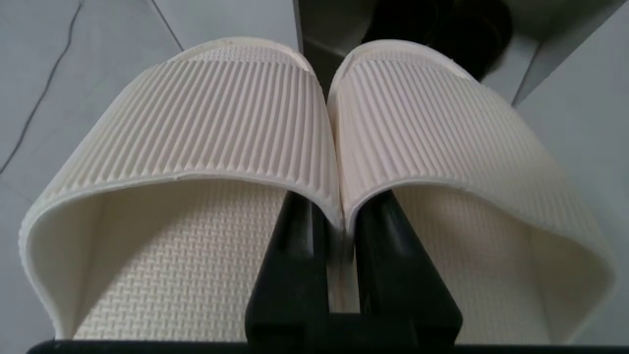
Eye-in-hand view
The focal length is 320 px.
(1) depth from camera for the point at (73, 138)
A rough figure will do.
Solution: 0.86 m
(2) The point at (27, 304) and the point at (73, 138): distance? A rough figure will do.
Solution: 0.42 m
(3) What's the camera depth reading for the point at (27, 304)? A rough figure will do.
Solution: 0.73 m
